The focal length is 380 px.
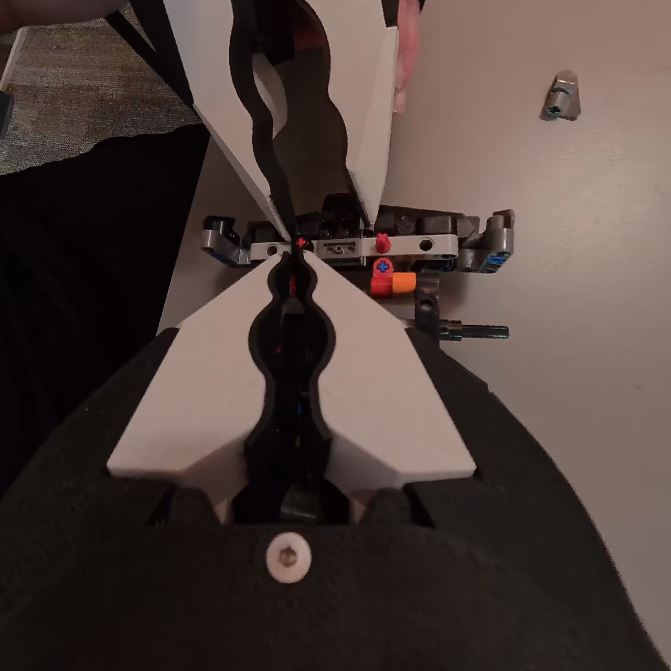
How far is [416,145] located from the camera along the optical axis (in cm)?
19.2

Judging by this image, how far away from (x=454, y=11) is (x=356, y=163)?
5.35 inches

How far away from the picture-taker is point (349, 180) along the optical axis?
0.135 metres

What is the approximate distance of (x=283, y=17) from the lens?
0.145 metres

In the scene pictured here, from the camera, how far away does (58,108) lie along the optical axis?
1186mm

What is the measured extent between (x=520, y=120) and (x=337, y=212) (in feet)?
0.341

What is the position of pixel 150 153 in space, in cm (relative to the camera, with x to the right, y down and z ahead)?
(-18.5, -18.3, 34.7)

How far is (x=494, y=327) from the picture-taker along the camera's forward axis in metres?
0.144

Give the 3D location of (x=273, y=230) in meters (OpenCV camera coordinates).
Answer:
(-0.029, -0.048, 0.167)

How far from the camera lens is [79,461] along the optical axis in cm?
6.3

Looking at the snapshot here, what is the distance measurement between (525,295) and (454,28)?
0.467 ft

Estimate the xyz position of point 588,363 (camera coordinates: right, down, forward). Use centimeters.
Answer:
(10.4, 1.0, 17.6)

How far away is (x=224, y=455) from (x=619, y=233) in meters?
0.187

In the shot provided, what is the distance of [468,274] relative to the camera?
0.185m

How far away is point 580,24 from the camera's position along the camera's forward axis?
0.179 m

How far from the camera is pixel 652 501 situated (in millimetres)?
171
